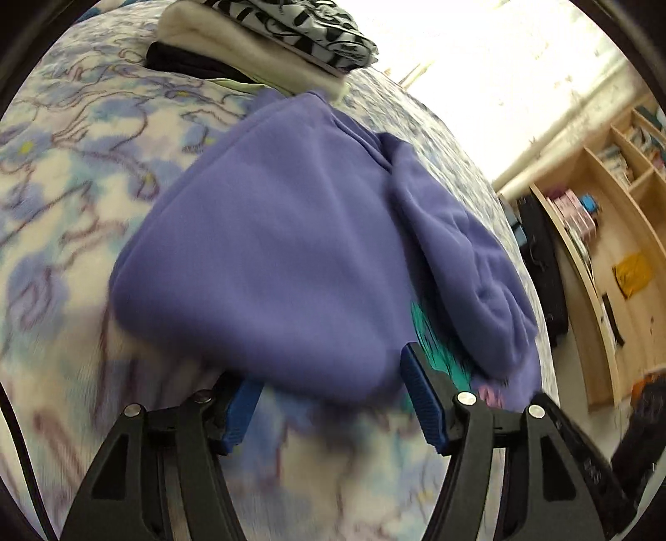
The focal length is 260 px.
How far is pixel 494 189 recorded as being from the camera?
118.8 cm

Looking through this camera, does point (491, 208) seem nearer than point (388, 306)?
No

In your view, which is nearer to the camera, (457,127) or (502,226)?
(502,226)

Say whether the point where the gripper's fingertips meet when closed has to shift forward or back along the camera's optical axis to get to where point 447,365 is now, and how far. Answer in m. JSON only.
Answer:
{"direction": "forward", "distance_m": 0.026}

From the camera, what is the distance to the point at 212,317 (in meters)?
0.08

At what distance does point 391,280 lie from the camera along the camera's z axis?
6.01 inches

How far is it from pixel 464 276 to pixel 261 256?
0.14 m

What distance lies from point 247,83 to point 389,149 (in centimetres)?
19.2

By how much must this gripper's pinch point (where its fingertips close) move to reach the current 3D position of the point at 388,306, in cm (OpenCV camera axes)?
(3.2, -2.2, 0.8)

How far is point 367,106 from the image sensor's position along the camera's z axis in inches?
16.58

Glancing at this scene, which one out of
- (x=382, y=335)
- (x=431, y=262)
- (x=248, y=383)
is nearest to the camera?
(x=248, y=383)

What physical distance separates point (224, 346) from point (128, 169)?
124 millimetres

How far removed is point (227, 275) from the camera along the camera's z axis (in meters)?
0.09

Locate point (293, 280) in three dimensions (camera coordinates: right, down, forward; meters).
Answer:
(-0.016, -0.001, 0.107)

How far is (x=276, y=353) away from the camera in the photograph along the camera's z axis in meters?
0.09

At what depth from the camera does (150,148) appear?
0.392 ft

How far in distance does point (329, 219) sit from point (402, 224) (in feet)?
0.25

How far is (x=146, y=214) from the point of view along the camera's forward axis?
0.10m

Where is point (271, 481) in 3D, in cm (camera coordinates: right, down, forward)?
(-2.6, 8.5, 8.3)

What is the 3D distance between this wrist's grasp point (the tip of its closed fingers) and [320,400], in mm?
28

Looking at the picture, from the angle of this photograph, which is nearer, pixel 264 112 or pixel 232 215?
pixel 232 215

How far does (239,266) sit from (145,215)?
0.07m

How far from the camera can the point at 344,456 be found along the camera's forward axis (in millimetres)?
108

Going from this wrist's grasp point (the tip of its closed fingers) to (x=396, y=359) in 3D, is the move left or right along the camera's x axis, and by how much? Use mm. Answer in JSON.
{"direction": "right", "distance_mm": 33}

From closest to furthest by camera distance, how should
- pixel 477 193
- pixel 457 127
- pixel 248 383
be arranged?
pixel 248 383 < pixel 477 193 < pixel 457 127

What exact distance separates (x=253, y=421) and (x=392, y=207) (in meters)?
0.17

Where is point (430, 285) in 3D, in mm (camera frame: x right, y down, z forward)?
(73, 2, 180)
